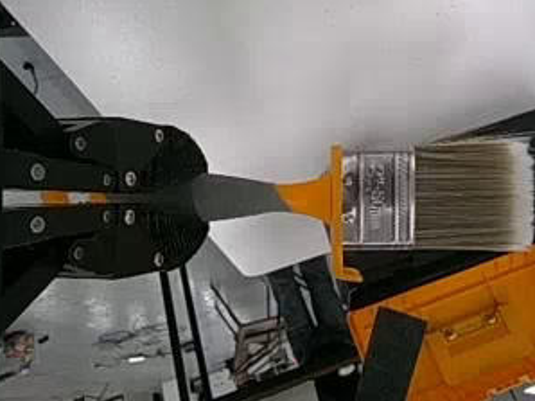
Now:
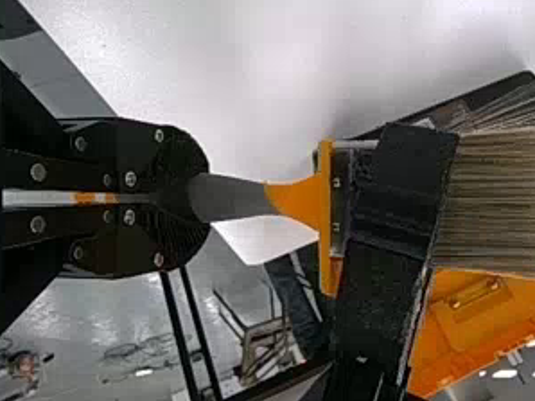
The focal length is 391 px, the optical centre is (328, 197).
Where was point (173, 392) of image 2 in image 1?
[163, 381]
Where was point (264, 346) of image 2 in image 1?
[258, 343]
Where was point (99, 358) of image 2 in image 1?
[93, 343]
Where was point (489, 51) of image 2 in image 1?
[505, 89]
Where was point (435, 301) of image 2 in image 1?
[431, 331]
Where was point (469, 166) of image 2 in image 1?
moved
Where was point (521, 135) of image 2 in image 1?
moved
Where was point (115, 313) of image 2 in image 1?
[112, 300]
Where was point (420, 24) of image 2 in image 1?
[437, 63]
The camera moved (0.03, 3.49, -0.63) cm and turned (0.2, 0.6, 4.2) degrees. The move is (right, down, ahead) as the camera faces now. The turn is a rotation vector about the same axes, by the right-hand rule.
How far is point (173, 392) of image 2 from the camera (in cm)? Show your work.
Same point in image 1: (163, 381)
Lens distortion: small
With the camera's turn undone = (163, 381) rotated by (-0.2, -0.6, -4.2) degrees = (172, 395)
Shift in y = 395 - 392 = 3 px, too small to triangulate
Depth: about 688.0 cm
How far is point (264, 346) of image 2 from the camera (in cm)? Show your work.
Same point in image 1: (258, 343)
Lens distortion: small
With the camera's turn undone = (258, 343) rotated by (-0.2, -0.6, -4.2) degrees = (265, 350)
Shift in y = 350 - 346 = 4 px, too small to triangulate
Depth: about 367.7 cm
